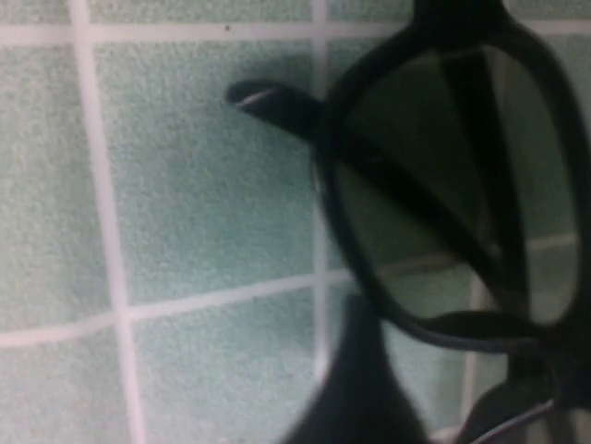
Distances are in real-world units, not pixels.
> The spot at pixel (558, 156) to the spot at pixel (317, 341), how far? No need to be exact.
0.07 m.
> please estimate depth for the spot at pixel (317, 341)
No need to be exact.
0.12 m.
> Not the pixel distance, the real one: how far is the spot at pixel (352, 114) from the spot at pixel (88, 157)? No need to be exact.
0.05 m.
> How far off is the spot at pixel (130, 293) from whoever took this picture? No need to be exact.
0.10 m.
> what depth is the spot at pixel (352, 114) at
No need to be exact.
0.10 m.
